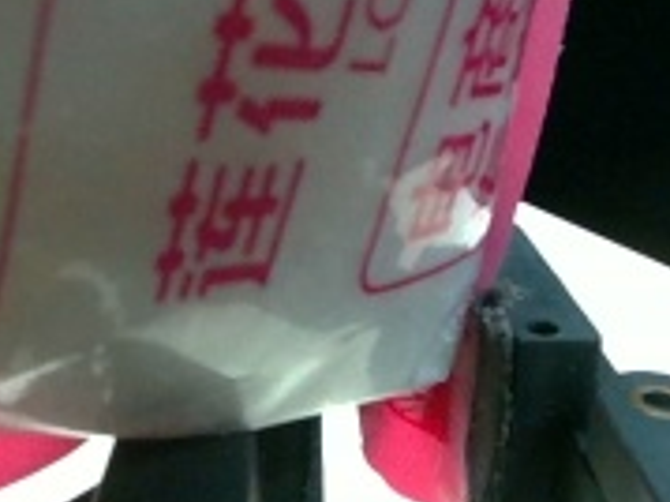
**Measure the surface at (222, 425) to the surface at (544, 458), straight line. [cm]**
3.2

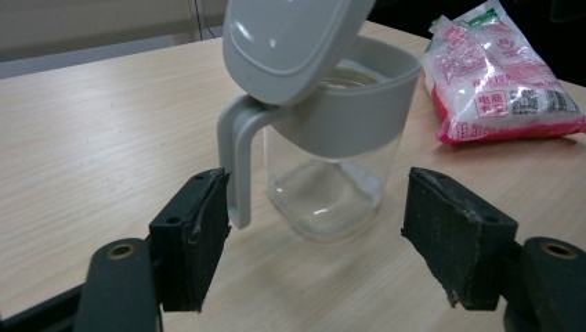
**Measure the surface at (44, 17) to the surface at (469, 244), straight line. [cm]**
151.9

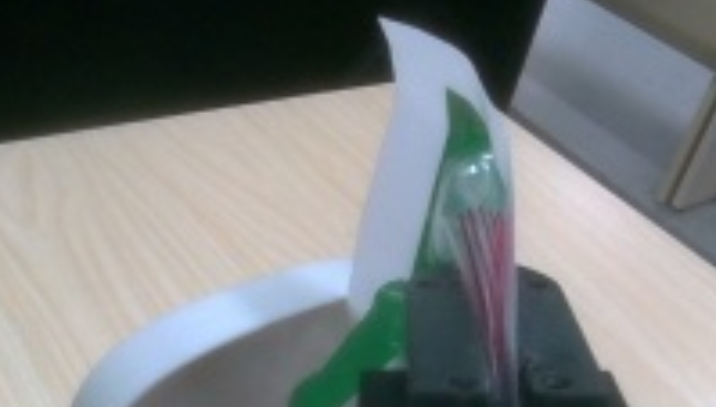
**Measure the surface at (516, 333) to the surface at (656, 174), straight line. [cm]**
182.7

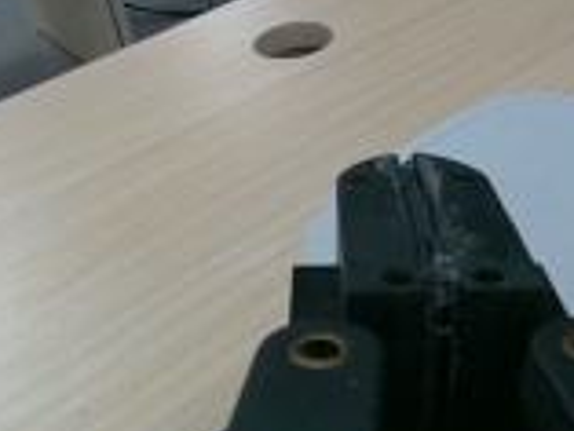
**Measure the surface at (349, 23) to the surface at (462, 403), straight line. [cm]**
43.5

